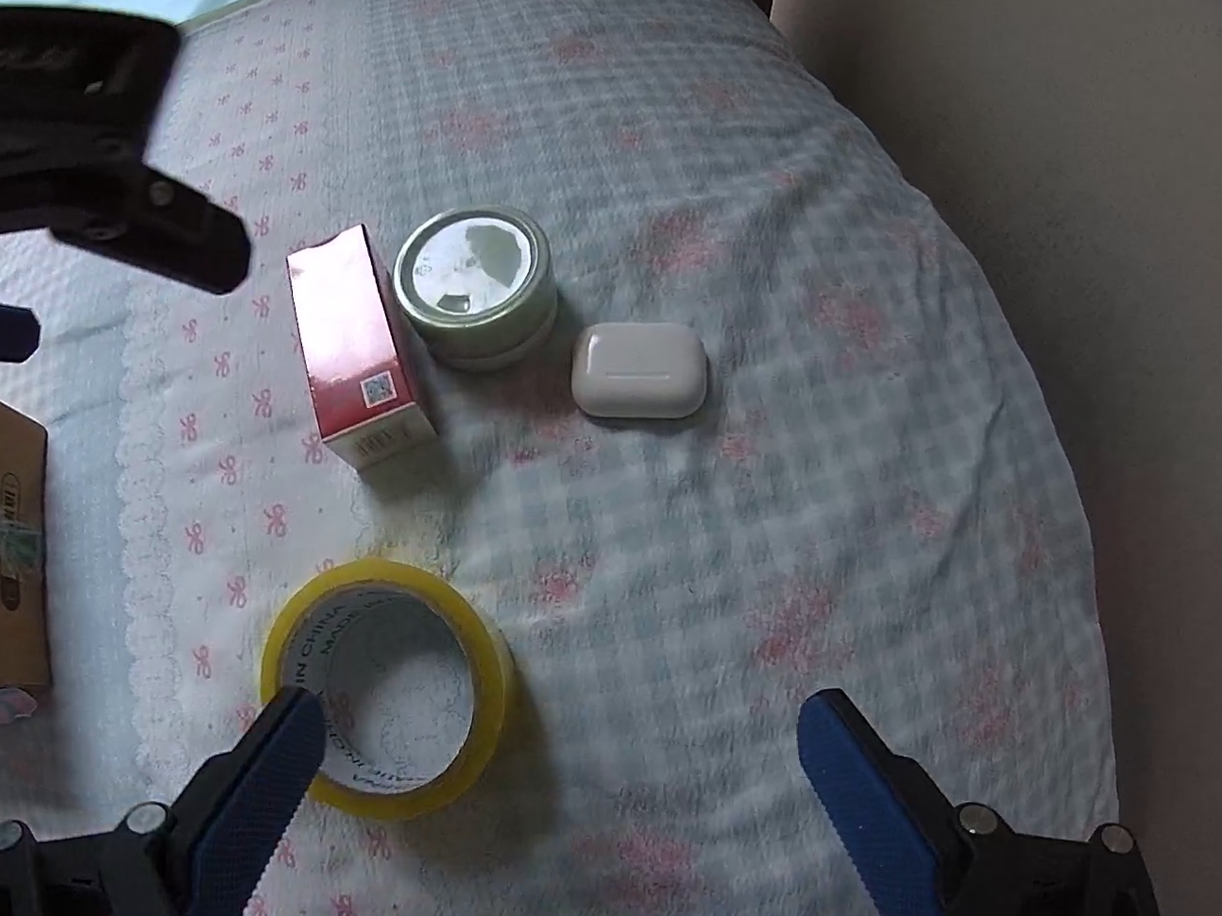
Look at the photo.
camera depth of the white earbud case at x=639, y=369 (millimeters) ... 236
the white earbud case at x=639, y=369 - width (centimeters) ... 5.9
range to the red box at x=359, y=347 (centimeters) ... 21.9
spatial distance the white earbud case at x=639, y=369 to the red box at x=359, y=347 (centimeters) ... 11.7
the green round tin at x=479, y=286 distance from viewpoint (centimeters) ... 22.3
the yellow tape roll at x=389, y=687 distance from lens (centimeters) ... 22.9
